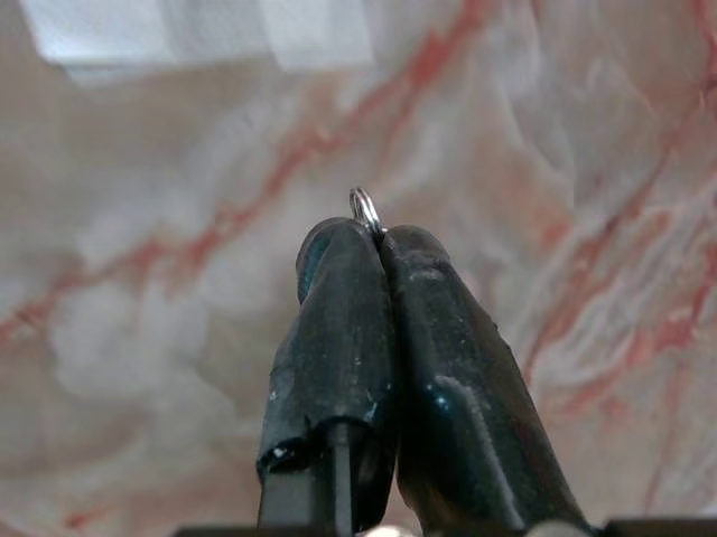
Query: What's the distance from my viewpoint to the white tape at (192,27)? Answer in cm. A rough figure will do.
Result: Approximately 14 centimetres.
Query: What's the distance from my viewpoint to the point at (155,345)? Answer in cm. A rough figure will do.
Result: Approximately 18 centimetres.
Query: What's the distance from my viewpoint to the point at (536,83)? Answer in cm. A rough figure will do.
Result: Approximately 20 centimetres.
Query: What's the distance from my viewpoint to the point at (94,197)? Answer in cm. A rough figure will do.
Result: Approximately 15 centimetres.
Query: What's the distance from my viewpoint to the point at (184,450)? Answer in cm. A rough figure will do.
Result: Approximately 21 centimetres.
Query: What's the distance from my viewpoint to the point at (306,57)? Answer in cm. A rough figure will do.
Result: Approximately 16 centimetres.
